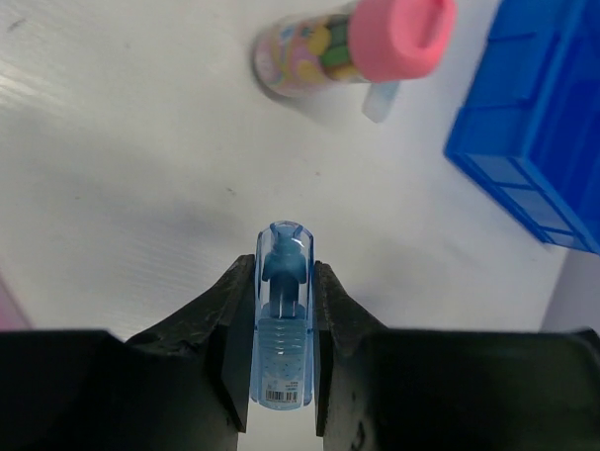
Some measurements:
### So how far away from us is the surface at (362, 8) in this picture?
The camera is 7.1 inches from the surface at (362, 8).

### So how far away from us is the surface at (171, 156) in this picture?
The camera is 9.4 inches from the surface at (171, 156).

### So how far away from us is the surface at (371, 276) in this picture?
The camera is 14.8 inches from the surface at (371, 276).

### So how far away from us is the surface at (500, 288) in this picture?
The camera is 21.8 inches from the surface at (500, 288).

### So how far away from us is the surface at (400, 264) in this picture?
The camera is 15.7 inches from the surface at (400, 264).

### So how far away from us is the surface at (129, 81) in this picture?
The camera is 8.6 inches from the surface at (129, 81).

